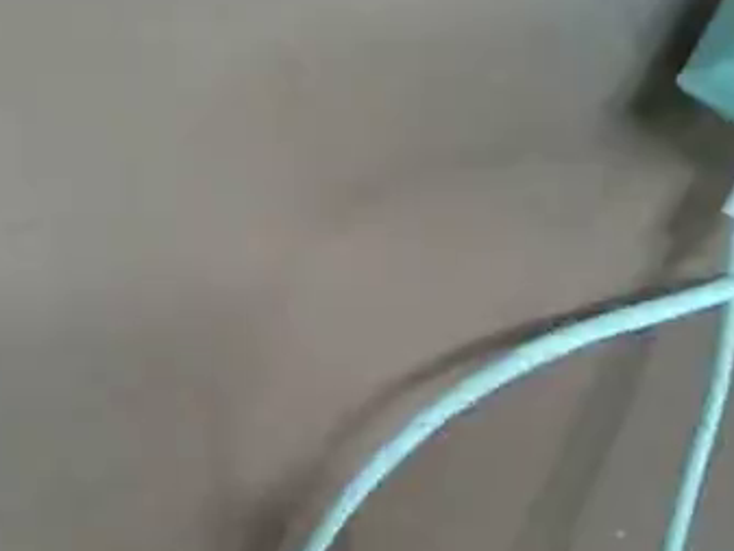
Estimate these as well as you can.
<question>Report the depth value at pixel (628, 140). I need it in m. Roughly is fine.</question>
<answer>The camera sees pixel (628, 140) at a depth of 0.15 m.</answer>
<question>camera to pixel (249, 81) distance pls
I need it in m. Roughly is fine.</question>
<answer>In camera coordinates, pixel (249, 81) has a depth of 0.14 m.</answer>
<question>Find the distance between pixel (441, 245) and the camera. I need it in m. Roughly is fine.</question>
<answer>The depth at pixel (441, 245) is 0.15 m.</answer>
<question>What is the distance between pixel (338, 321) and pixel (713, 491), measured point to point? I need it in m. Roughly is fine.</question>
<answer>Pixel (338, 321) and pixel (713, 491) are 0.08 m apart.</answer>
